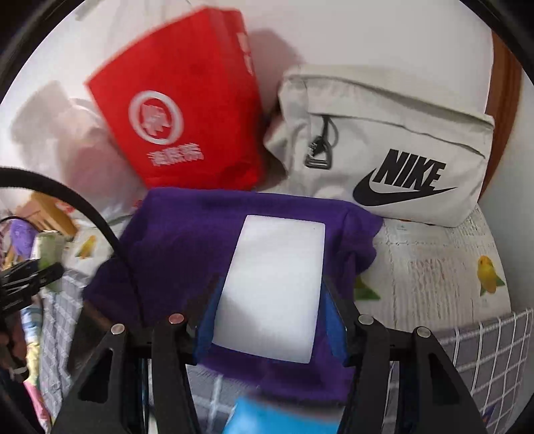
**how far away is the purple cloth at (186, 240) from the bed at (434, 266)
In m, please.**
0.336 metres

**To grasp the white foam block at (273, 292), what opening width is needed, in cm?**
5.1 centimetres

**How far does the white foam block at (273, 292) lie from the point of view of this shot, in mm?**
103 millimetres

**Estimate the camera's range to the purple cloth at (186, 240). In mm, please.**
273 millimetres

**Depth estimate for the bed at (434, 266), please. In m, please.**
0.195 metres

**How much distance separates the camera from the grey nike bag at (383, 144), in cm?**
18.2 centimetres

